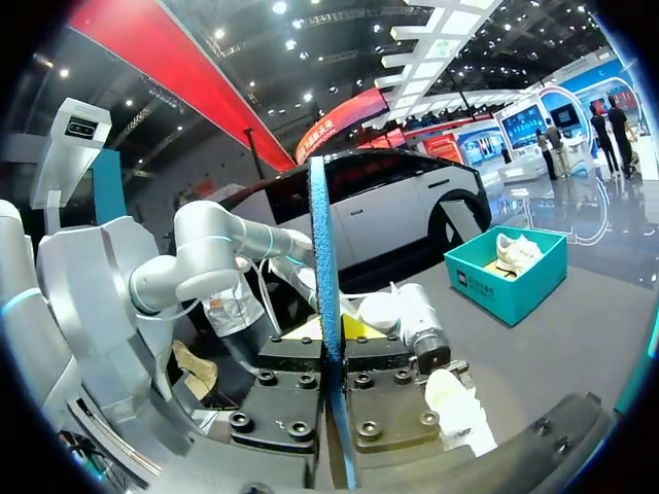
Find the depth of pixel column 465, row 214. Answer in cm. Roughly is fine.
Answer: Approximately 80 cm.
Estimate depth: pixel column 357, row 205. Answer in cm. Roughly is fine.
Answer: 261 cm or so.
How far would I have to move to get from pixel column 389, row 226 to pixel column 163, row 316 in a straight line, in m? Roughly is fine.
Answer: Around 2.53 m.
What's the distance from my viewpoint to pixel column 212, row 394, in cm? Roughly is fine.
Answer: Its depth is about 128 cm.
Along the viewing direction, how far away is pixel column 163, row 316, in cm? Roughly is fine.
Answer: Looks like 41 cm.
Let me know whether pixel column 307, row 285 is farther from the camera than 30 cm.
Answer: yes
